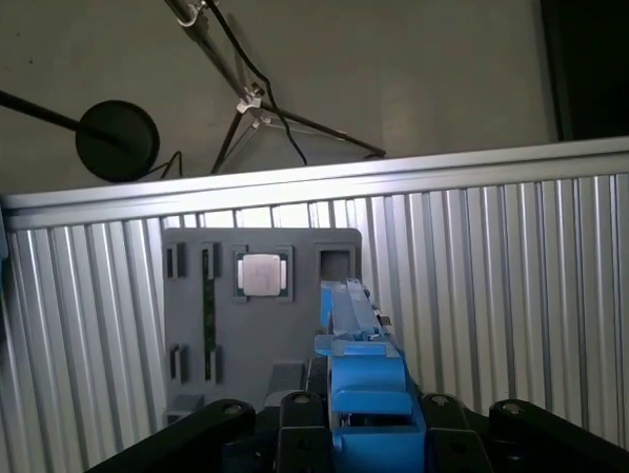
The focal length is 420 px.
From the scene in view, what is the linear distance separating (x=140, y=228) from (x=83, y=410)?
0.211 metres

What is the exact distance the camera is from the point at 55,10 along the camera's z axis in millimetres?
1245

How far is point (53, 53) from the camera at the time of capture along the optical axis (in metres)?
1.254

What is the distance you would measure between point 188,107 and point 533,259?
109.9cm

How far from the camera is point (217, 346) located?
43.8 cm

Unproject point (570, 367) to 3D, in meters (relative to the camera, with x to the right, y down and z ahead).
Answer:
(0.280, 0.143, 0.443)

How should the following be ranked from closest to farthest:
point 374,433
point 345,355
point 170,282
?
point 374,433 < point 345,355 < point 170,282

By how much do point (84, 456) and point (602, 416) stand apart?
0.575 m

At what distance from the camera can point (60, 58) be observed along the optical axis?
1.255m

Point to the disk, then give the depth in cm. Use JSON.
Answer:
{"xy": [353, 352], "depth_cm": 12.3}

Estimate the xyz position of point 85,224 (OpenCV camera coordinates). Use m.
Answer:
(-0.244, -0.012, 0.446)

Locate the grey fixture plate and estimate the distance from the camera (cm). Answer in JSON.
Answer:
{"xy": [198, 336], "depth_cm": 43.7}

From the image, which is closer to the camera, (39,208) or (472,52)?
(39,208)

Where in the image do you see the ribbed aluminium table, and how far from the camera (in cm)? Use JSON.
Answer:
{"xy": [512, 304], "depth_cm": 44.0}

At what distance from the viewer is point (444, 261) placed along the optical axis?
0.438 m

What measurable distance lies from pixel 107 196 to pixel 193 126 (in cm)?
87.8

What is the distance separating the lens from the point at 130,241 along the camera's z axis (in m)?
0.444

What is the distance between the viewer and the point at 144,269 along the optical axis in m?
0.445

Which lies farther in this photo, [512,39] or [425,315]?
[512,39]

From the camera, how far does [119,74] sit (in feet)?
4.123

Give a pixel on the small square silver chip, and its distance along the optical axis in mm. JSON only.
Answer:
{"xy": [260, 273], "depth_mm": 421}
